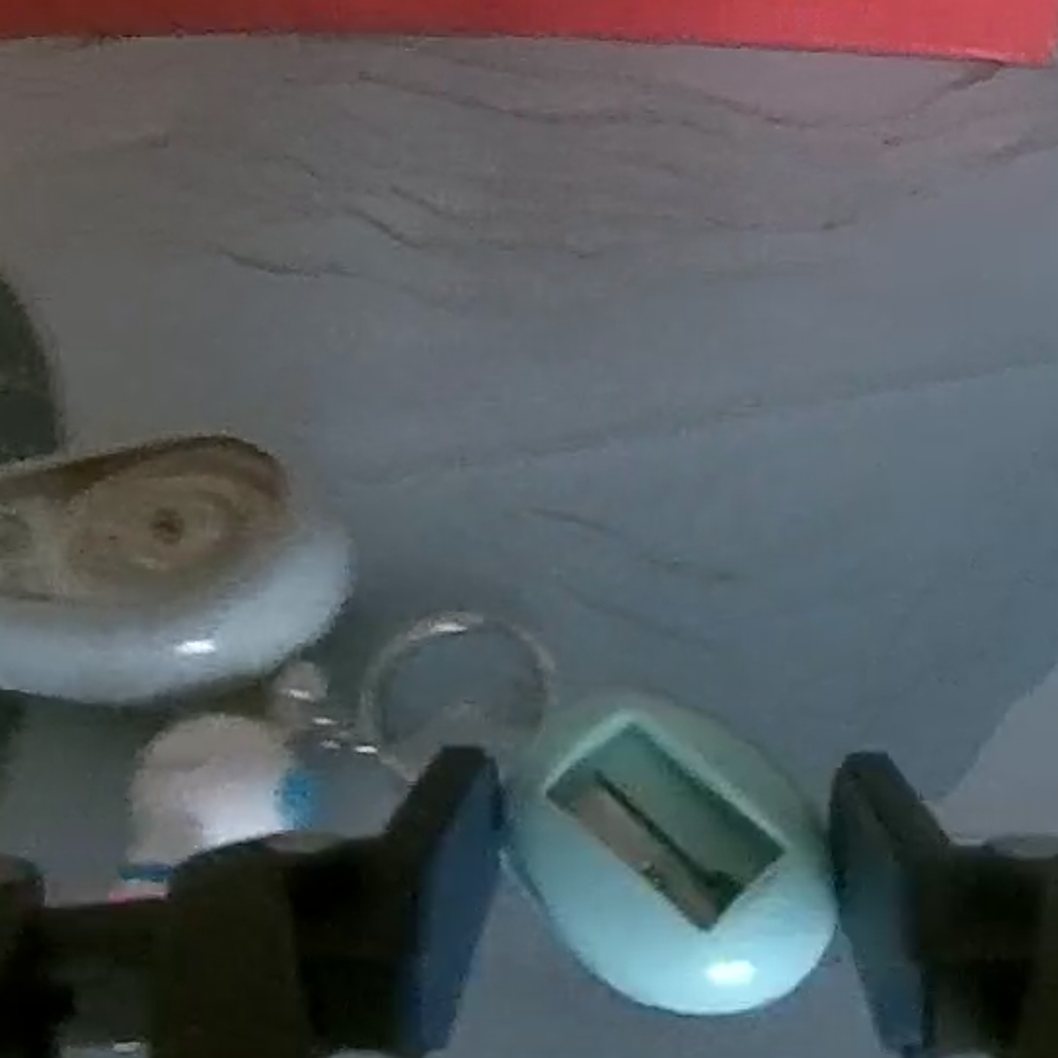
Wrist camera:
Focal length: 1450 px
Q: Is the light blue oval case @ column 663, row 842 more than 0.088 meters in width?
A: No
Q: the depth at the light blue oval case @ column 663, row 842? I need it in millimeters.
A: Estimated at 144 millimeters.
